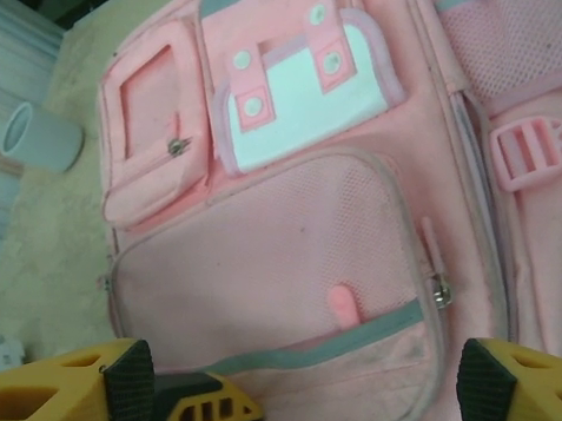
To reach the cup, the backpack at pixel (281,255) would have to move horizontally in the image, toward the left.
Pushing the backpack at pixel (281,255) to the cup moves it, in depth from the camera, farther
The cup is the target; the vertical direction the backpack at pixel (281,255) needs to travel in the image is up.
